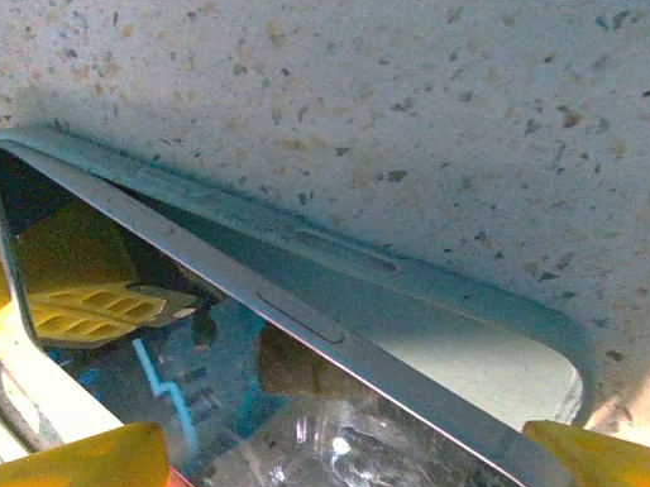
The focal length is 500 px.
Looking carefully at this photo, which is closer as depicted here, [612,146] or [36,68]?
[612,146]

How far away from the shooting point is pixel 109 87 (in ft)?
0.38

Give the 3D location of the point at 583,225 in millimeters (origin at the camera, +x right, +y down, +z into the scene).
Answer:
(44, -3, 84)

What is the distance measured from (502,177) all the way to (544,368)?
0.131ft

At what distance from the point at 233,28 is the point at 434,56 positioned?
40 mm

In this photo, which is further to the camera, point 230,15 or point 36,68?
point 36,68

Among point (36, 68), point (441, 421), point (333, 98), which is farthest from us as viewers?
point (36, 68)

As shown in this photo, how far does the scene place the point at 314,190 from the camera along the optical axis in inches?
4.06

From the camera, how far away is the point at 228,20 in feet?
0.32

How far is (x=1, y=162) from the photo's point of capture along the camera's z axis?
123 mm

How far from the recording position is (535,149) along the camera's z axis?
0.271 feet

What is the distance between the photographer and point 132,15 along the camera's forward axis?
0.345ft

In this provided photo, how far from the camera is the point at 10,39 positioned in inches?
4.82

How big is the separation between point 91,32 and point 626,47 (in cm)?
10.5

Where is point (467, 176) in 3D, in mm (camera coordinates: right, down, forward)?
(26, -12, 89)

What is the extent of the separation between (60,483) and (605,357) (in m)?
0.09

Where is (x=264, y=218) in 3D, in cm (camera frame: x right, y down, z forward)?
(-1.3, -0.5, 10.7)

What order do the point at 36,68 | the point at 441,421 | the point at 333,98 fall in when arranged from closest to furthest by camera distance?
the point at 441,421, the point at 333,98, the point at 36,68

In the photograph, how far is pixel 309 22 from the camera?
0.09 metres

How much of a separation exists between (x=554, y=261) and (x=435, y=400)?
0.115 ft

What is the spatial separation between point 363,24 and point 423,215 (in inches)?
1.40

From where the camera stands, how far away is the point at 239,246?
0.378 ft

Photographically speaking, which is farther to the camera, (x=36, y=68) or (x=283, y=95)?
(x=36, y=68)
